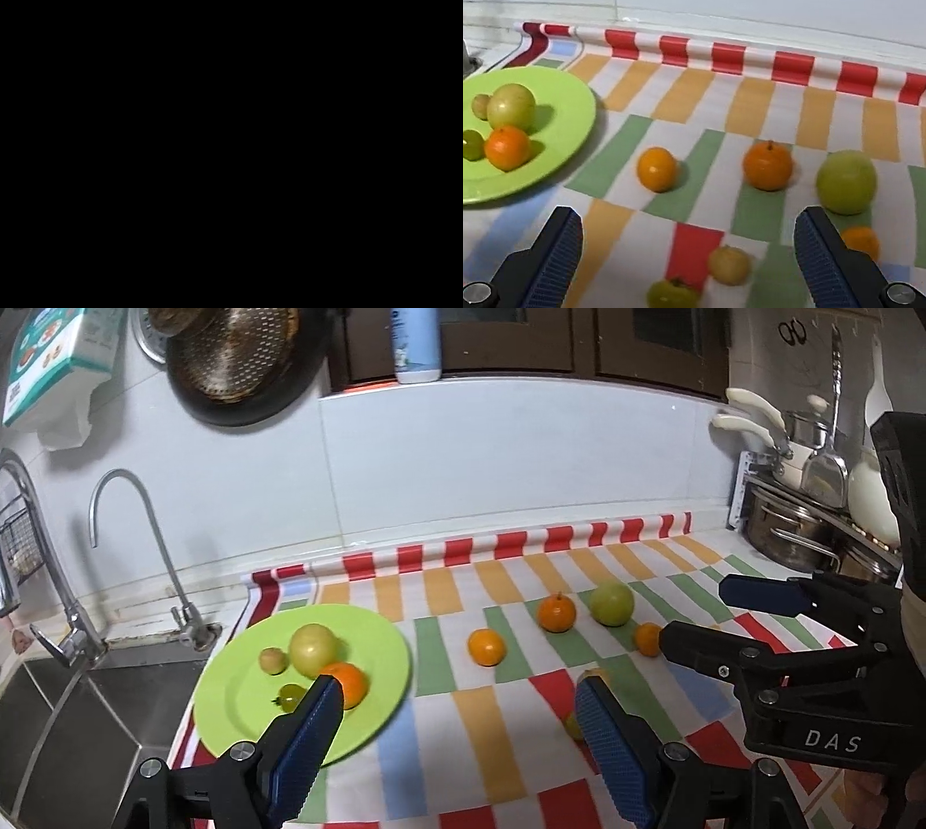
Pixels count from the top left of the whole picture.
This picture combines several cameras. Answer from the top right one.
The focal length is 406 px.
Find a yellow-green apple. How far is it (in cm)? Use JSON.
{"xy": [510, 107], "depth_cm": 34.8}
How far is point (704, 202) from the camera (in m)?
0.306
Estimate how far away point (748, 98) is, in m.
0.428
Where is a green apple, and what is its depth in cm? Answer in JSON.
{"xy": [847, 181], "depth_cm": 27.4}
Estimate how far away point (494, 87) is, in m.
0.431
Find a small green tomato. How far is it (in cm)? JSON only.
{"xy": [470, 144], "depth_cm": 32.9}
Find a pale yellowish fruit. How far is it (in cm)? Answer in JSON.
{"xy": [729, 264], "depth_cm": 23.3}
